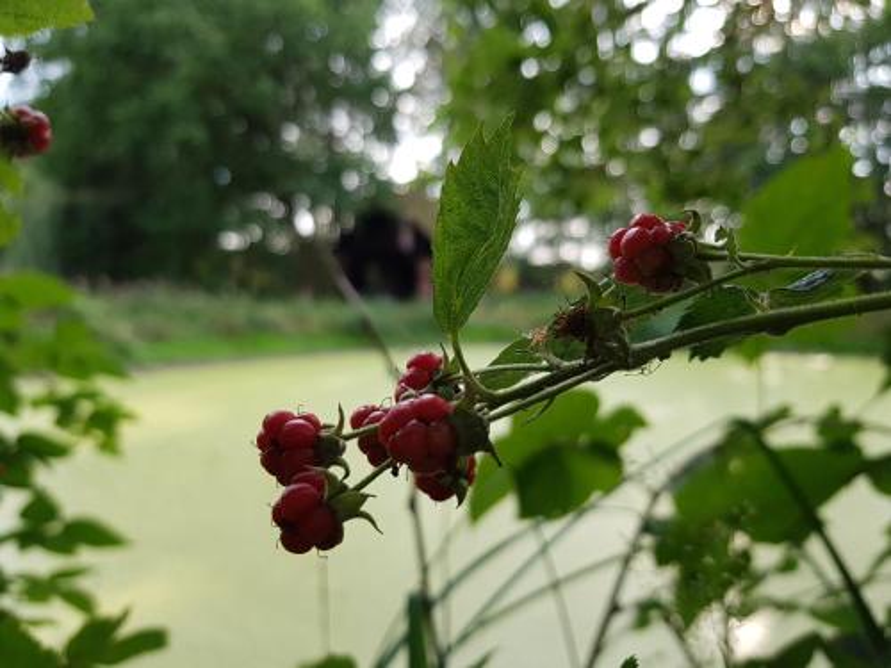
The breadth of the red raspberry @ x=645, y=253 is about 1.3 cm.
The physical width of the green sepal @ x=471, y=431 comes out to 0.5 cm.
Along its longest axis, the green sepal @ x=471, y=431 measures 1.1 cm.
The longest measurement of the green leaf @ x=473, y=225 is around 3.7 cm.
